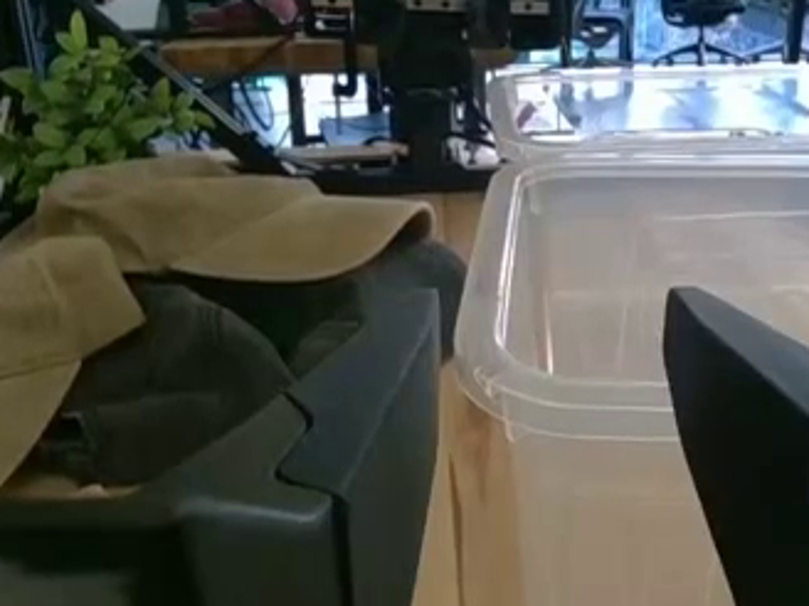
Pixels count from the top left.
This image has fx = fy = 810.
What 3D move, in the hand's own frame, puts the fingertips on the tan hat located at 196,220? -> In the end effector's own frame, reaching the tan hat located at 196,220 takes a move of 0.185 m left, 0.119 m down and 0.339 m forward.
